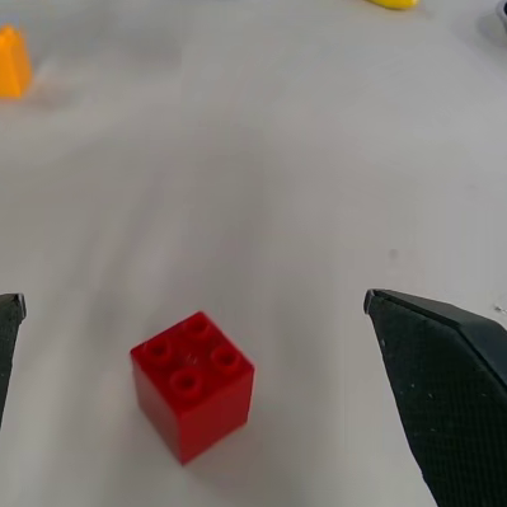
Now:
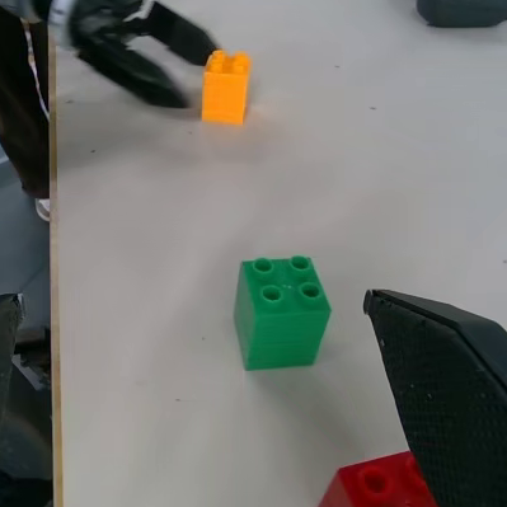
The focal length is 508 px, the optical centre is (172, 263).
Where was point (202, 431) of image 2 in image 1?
[28, 368]
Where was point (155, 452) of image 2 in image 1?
out of view
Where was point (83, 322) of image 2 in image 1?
out of view
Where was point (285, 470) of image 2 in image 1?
[111, 375]
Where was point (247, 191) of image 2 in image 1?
[38, 155]
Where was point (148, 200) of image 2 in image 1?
out of view
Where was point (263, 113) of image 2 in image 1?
[44, 85]
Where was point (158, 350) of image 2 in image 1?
out of view
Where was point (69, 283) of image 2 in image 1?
out of view
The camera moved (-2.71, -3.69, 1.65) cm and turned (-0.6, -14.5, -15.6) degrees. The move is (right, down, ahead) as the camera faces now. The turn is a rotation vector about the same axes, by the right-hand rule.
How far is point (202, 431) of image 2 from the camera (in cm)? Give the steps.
In image 1: (28, 368)
Lens distortion: small
Corrected for the turn = (28, 368) rotated by (0.6, 14.5, 15.6) degrees = (138, 334)
Shift in y = 334 - 431 = -97 px
Pixels from centre = 334 - 263 = 71 px
Depth = (focal length × move down - pixels from centre × move ahead) / shift = (508 × (-3.69) - 71 × 1.65) / (-97) = (-1874.52 - 117.15) / (-97) = -1991.67 / (-97) = 20.5 cm
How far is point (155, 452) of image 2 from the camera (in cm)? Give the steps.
In image 1: out of view, so can't triangulate
Depth by eye ≈ 19.8 cm
